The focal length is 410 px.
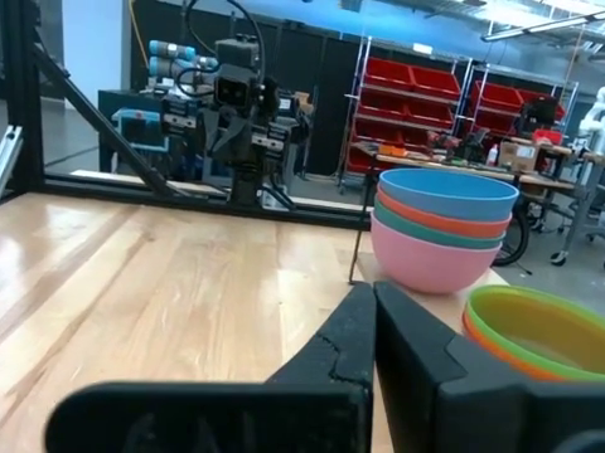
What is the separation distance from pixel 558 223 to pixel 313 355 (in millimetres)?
4935

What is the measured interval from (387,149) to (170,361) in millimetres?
3211

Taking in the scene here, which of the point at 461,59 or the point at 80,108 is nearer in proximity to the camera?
the point at 80,108

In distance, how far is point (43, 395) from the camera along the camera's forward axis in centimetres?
30.5

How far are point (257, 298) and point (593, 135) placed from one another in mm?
3660

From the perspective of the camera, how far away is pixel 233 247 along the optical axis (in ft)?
2.019

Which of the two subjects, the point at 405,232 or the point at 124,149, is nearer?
the point at 405,232

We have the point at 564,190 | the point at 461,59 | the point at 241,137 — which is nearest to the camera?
the point at 241,137

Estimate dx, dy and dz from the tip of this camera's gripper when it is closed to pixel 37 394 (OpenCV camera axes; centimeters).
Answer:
(-21.1, 10.3, 19.8)

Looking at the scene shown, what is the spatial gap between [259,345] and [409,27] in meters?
5.218

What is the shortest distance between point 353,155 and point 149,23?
97.56 inches

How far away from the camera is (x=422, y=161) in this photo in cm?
308.1

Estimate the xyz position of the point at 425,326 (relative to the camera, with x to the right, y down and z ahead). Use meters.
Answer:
(0.023, 0.019, 0.075)

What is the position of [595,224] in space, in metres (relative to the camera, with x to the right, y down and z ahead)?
(2.686, -0.018, 3.512)

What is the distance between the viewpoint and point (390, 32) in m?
4.782

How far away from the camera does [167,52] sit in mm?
2643

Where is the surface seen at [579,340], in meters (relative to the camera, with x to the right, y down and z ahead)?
(0.215, 0.089, 0.298)

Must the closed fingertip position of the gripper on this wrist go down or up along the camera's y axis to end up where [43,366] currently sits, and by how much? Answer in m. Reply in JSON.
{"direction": "down", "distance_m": 0.092}

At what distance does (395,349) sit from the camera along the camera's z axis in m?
0.077

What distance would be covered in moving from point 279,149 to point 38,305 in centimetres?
35.5

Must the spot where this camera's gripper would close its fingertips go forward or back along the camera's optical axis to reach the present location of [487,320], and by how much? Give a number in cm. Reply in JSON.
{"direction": "forward", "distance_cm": 20.8}

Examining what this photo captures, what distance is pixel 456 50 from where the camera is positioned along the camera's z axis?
190.40 inches

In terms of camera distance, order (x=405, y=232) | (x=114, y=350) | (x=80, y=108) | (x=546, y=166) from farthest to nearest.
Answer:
(x=546, y=166) → (x=80, y=108) → (x=405, y=232) → (x=114, y=350)

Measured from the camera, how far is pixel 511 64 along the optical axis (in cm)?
486.8

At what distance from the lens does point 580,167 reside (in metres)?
3.410

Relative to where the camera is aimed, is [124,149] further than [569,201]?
No

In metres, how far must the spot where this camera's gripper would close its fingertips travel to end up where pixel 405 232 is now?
0.309
